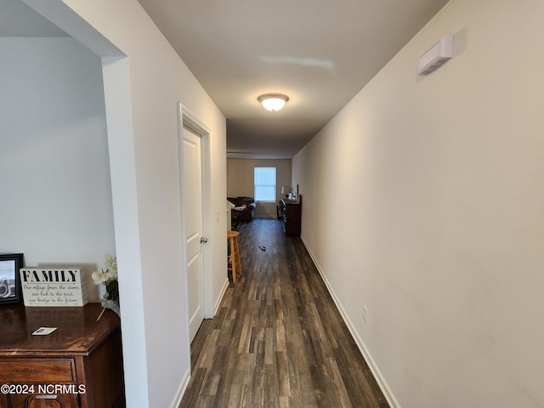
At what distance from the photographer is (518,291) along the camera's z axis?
82cm

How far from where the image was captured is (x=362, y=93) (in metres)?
2.25

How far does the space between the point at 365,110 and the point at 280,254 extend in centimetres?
355

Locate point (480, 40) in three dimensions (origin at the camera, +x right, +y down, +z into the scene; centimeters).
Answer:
(83, -65, 97)

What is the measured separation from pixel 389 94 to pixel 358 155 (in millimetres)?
705

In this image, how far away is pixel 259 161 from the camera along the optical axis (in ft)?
31.9

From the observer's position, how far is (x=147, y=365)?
48.9 inches

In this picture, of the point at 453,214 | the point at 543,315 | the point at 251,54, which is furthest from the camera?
the point at 251,54

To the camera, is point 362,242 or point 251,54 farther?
point 362,242

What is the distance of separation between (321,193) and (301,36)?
9.23 ft

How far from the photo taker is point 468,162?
1.03m

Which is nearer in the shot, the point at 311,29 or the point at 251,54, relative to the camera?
the point at 311,29

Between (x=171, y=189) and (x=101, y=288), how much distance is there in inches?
28.0

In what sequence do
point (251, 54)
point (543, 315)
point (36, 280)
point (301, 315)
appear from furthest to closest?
point (301, 315), point (251, 54), point (36, 280), point (543, 315)

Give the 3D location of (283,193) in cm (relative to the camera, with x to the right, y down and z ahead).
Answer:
(45, -42, 966)

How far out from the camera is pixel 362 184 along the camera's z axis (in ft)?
7.36

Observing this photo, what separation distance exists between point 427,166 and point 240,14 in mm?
1257

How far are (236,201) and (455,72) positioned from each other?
8.30m

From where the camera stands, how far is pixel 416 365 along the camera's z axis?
1402mm

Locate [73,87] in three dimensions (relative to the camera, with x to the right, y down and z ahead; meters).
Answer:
(-1.11, -0.65, 1.36)

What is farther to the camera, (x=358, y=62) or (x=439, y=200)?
(x=358, y=62)

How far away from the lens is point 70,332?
3.82ft

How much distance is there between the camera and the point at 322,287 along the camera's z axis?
11.7 ft
